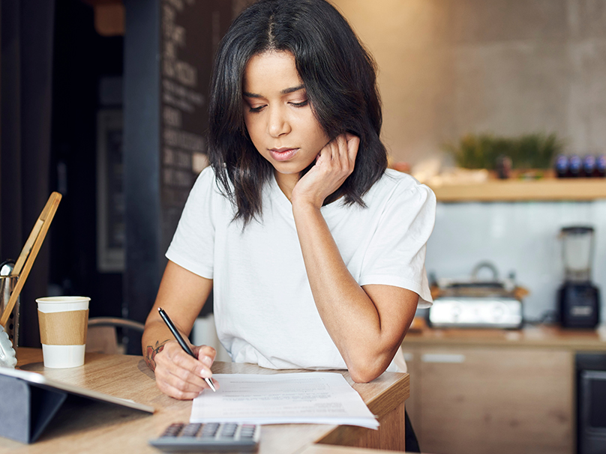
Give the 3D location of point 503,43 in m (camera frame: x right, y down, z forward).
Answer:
(1.12, -1.02, 3.55)

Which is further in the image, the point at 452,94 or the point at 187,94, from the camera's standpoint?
the point at 452,94

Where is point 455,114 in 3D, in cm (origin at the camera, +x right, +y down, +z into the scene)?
(86, -63, 358)

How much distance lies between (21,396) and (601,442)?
2.72 metres

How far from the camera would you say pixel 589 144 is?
345cm

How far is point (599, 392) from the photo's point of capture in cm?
278

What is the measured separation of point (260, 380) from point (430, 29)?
3.05m

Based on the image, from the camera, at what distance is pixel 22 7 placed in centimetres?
174

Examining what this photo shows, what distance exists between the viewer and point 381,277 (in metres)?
1.18

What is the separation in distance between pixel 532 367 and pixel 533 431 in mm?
282

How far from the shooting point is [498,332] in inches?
118

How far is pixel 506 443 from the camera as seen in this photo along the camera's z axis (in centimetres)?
285

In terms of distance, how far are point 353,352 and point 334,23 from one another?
0.62 meters

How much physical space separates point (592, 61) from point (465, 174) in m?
0.96

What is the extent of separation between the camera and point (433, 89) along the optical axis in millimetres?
3605

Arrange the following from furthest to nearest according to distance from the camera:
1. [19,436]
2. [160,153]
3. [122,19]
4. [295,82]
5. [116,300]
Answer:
[116,300] > [122,19] > [160,153] > [295,82] > [19,436]

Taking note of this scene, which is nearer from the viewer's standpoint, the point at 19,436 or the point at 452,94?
the point at 19,436

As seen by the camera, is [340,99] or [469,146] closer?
[340,99]

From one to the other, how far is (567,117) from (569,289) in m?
0.96

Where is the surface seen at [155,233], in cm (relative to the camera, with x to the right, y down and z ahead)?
(-60, 3, 248)

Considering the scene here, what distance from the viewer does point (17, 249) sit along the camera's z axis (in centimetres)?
160

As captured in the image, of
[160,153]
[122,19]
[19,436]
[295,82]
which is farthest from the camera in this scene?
[122,19]

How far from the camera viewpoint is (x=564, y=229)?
129 inches
